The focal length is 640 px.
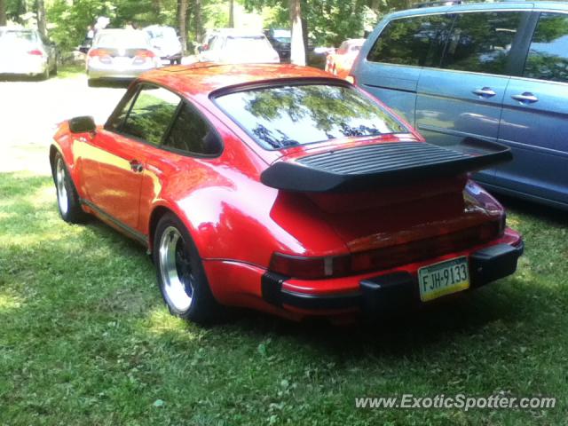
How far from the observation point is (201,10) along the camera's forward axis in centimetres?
3653

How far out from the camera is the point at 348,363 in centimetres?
320

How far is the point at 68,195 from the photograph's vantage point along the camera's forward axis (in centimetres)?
541

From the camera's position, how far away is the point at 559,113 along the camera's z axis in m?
4.88

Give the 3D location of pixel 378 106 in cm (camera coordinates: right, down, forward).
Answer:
(61, -68, 414)

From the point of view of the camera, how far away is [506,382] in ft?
9.80

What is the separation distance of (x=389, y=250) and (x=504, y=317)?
1.06 m

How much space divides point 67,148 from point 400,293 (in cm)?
338

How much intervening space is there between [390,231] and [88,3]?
1283 inches

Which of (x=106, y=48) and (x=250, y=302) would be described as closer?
(x=250, y=302)

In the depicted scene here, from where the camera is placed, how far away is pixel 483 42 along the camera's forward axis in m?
5.67

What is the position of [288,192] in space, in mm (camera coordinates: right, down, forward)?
(23, -100, 3092)

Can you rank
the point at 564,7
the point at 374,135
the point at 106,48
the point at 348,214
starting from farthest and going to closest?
the point at 106,48 → the point at 564,7 → the point at 374,135 → the point at 348,214

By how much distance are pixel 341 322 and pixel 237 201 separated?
2.56 feet

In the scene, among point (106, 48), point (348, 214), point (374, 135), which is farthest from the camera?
point (106, 48)

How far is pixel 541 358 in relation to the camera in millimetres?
3189

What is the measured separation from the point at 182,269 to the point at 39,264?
1.46 metres

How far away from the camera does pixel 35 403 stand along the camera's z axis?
9.57 ft

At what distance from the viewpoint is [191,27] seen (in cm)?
4419

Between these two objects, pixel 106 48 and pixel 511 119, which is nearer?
pixel 511 119

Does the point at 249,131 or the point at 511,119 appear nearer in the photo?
the point at 249,131

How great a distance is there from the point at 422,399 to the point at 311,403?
49 cm

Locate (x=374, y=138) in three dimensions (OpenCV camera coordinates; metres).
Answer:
(0.51, -0.42, 3.66)
